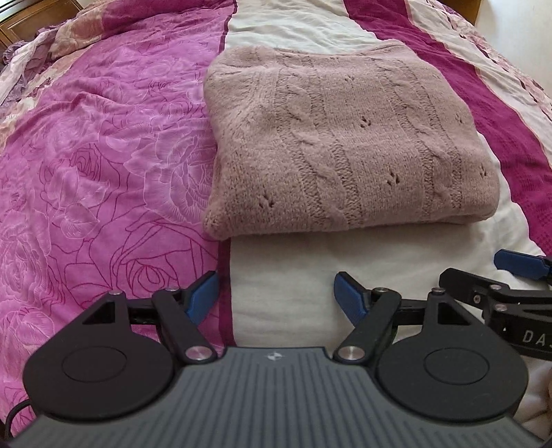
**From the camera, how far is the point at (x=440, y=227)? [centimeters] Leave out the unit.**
17.2

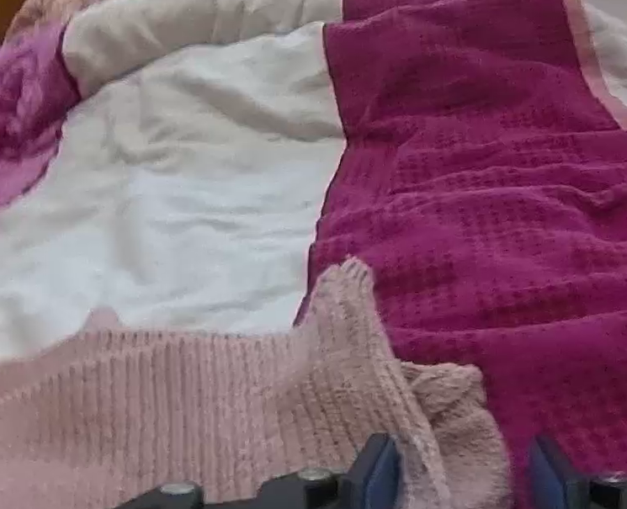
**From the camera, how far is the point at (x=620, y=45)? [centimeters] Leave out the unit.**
37.1

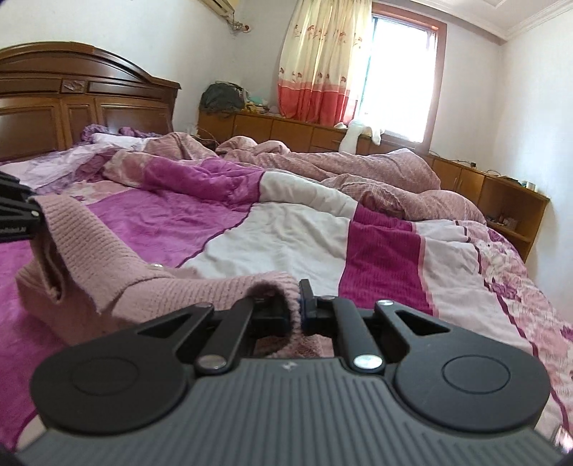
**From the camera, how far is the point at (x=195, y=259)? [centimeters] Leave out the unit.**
47.5

